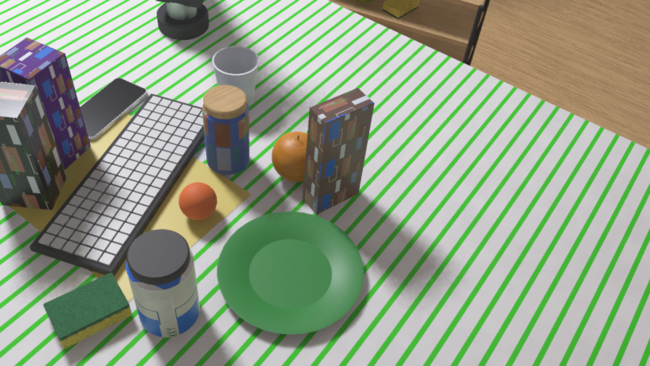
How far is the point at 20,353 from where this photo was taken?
81.4 cm

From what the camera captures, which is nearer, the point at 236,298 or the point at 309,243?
the point at 236,298

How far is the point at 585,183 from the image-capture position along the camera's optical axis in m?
1.090

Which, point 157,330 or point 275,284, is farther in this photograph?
point 275,284

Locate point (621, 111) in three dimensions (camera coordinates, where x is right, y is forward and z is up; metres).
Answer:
(1.211, 2.624, 0.292)

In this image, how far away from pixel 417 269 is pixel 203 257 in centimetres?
31.4

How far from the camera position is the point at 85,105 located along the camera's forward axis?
111.1cm

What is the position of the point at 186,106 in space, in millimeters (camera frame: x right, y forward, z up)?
(-240, 1116, 133)

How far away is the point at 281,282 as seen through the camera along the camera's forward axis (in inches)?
35.75

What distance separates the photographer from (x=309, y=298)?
2.933 feet

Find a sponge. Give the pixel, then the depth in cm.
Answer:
(87,310), 82.9 cm

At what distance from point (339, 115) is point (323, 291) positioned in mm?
247

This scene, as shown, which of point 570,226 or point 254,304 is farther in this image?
point 570,226

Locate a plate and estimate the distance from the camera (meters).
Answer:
(290, 272), 0.921 meters

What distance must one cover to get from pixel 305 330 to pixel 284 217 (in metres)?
0.193

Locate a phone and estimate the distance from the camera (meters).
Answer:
(110, 106), 1.114 meters

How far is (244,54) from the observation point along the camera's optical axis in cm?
112.8

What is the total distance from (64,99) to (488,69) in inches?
83.69

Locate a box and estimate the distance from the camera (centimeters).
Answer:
(336, 149), 91.1 centimeters

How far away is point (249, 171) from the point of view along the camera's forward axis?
3.448 ft

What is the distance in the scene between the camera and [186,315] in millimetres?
820
